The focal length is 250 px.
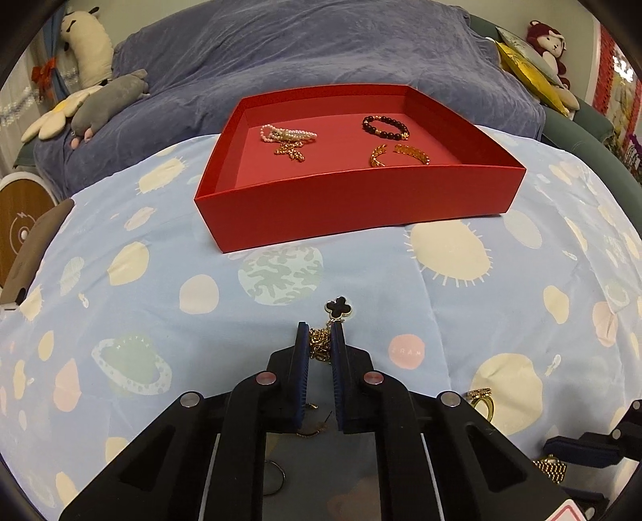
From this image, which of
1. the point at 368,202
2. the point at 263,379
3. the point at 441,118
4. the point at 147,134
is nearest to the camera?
the point at 263,379

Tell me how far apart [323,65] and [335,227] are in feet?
2.510

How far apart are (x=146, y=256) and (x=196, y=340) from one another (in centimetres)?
9.5

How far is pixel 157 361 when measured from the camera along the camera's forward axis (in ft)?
0.380

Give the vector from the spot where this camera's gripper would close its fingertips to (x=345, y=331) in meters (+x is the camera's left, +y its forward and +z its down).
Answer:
(-0.012, -0.004, -0.002)

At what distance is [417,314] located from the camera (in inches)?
5.16

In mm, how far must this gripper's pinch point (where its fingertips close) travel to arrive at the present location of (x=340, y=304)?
19

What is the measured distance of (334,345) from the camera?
0.101 metres

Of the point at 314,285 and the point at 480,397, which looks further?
the point at 314,285

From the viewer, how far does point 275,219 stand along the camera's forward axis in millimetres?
147

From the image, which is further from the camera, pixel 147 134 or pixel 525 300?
pixel 147 134

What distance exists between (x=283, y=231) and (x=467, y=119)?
0.878 meters

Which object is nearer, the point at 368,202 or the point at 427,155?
the point at 368,202

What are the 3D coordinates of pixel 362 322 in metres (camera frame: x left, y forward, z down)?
(-0.021, 0.130, 0.029)

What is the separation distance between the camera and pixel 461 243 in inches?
6.32

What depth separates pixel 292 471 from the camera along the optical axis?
8.5cm

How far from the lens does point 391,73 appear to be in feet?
1.938

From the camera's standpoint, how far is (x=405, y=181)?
13.8 centimetres

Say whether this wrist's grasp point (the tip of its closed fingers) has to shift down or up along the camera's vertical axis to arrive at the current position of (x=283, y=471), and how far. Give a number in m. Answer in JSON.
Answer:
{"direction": "down", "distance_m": 0.058}

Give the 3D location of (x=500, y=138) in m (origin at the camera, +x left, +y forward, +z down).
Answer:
(-0.296, 0.293, -0.218)

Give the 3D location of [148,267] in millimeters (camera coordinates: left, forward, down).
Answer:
(134, 158, -1)

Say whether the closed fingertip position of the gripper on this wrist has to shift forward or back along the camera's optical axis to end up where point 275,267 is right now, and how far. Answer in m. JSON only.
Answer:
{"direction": "forward", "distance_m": 0.020}

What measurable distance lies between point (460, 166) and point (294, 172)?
0.146 metres

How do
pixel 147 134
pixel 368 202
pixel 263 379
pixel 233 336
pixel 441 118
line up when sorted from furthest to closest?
pixel 147 134 > pixel 441 118 > pixel 368 202 > pixel 233 336 > pixel 263 379

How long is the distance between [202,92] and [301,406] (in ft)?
2.881

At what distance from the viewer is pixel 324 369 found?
11.6 centimetres

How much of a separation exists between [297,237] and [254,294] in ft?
0.158
